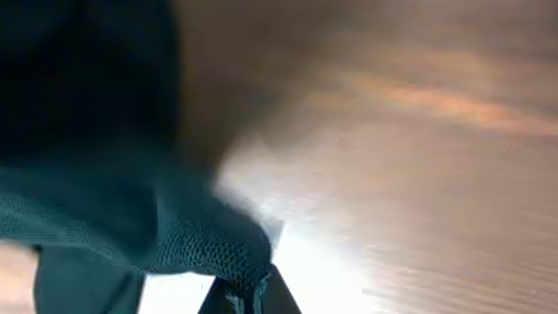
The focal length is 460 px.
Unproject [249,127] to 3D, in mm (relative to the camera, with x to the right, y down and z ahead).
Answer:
(-21, -20, 310)

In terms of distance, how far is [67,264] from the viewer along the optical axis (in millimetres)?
331

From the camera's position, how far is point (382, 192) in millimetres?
292

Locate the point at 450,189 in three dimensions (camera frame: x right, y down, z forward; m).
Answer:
(0.102, 0.019, 0.284)

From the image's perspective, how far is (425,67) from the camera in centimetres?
28.7

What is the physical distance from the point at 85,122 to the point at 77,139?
0.044 feet

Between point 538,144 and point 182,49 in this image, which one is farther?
point 182,49

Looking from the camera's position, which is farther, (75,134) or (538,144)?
(75,134)

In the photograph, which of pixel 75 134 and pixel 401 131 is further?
pixel 75 134

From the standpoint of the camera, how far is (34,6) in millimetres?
329

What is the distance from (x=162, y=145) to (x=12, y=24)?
0.15m

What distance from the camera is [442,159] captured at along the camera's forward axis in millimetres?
285

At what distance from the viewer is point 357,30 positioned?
0.30 meters

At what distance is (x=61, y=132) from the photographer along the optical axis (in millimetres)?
320

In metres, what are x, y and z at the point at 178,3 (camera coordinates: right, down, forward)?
(-0.073, -0.111, 0.322)

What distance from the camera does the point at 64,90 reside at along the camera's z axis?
0.32 meters

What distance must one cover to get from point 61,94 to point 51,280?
0.14 meters

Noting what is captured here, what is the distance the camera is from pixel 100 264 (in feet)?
1.06

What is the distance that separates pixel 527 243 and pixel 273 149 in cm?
15.8

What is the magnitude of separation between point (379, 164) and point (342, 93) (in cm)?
5.0

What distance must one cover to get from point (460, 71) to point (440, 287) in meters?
0.13
